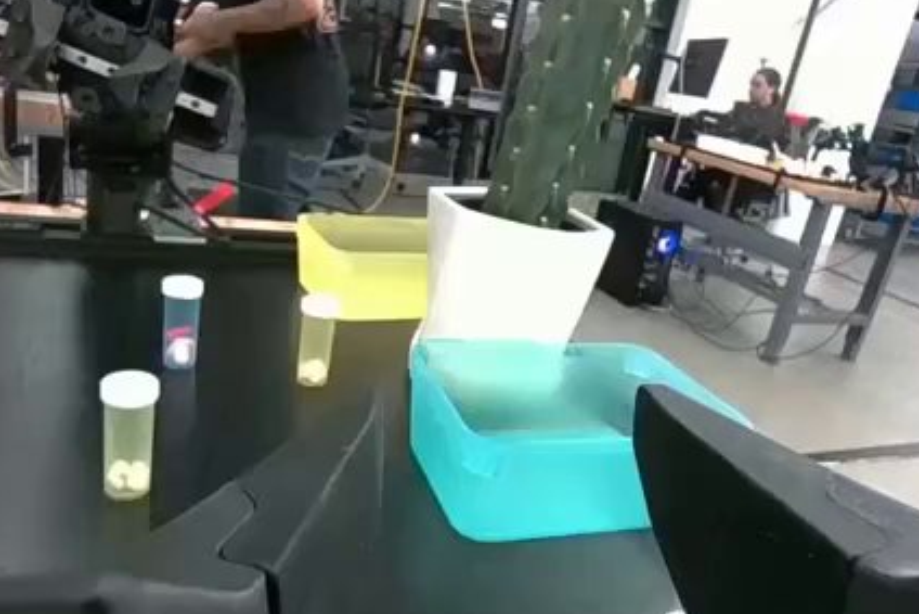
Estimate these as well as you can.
Suppose the white cap located at (131, 385) gets bumped rightward in the photo. Does that move it toward the centre? -> Yes
In the camera's view, which way, left or right, should the white cap located at (131, 385) be pushed to move it toward the gripper? -> Right
